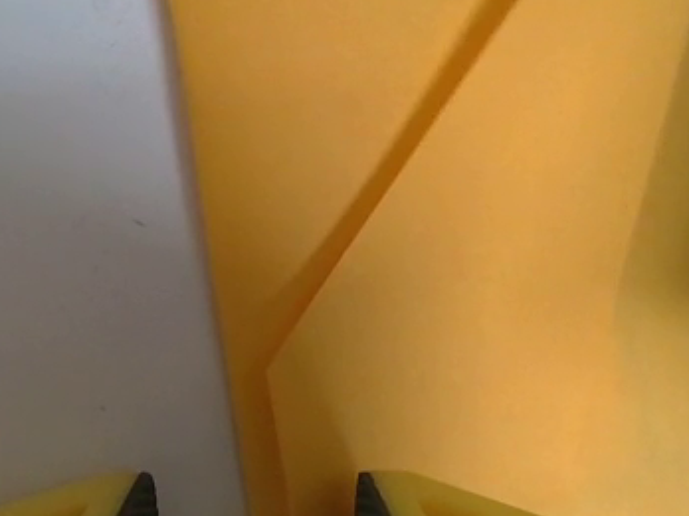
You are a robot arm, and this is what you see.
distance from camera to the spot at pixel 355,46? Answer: 10 centimeters.
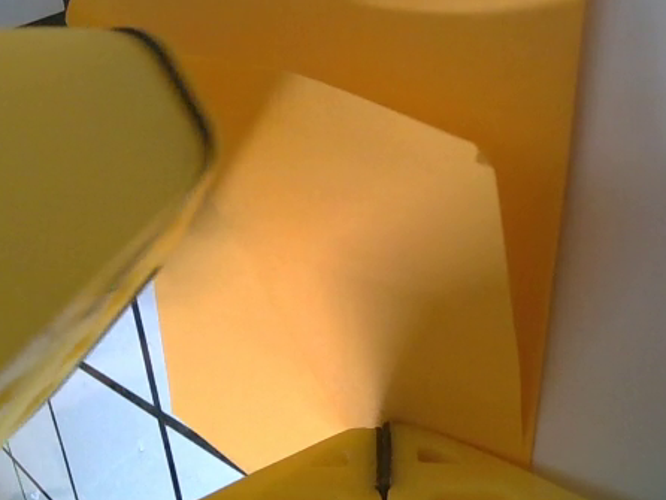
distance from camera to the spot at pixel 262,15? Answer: 9 centimeters.
